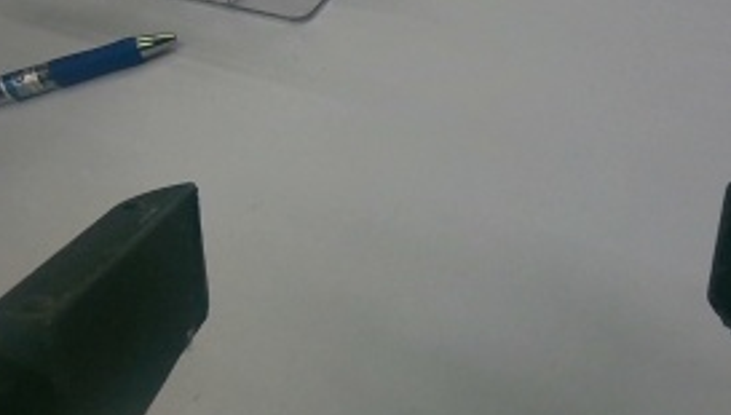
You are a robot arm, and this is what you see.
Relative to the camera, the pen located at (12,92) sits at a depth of 257 millimetres.
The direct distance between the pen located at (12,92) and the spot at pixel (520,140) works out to 215 millimetres.
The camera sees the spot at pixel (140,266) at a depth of 76 millimetres.
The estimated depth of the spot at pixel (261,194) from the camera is 209 millimetres.
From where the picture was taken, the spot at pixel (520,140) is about 204 millimetres away.
